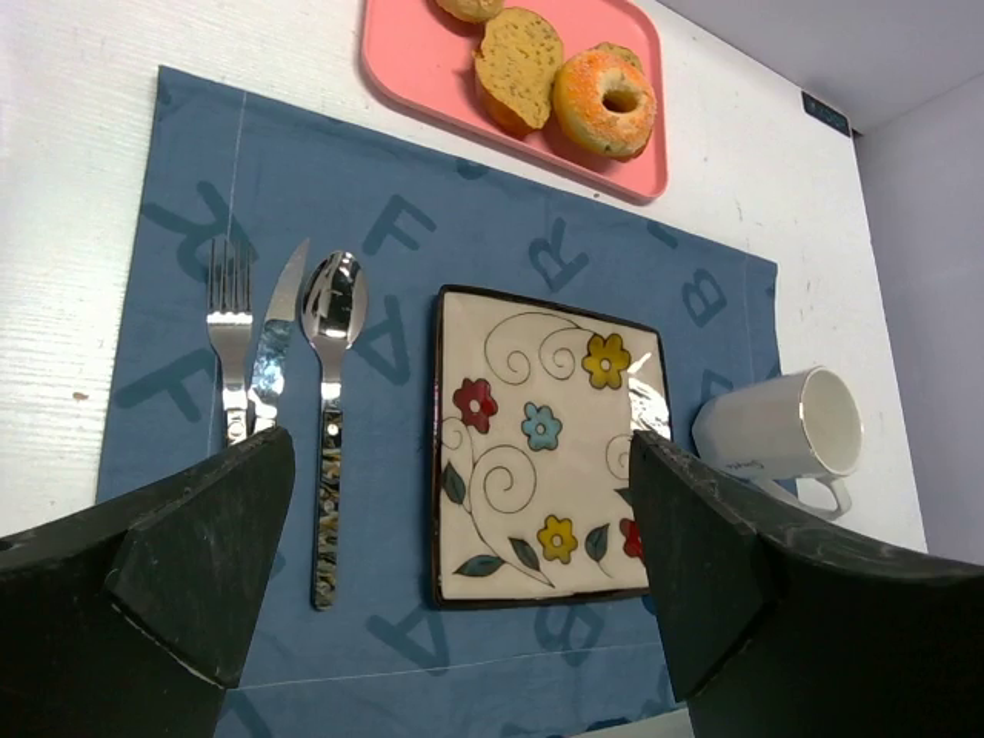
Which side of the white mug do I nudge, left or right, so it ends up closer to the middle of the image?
right
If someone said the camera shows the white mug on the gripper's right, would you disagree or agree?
agree
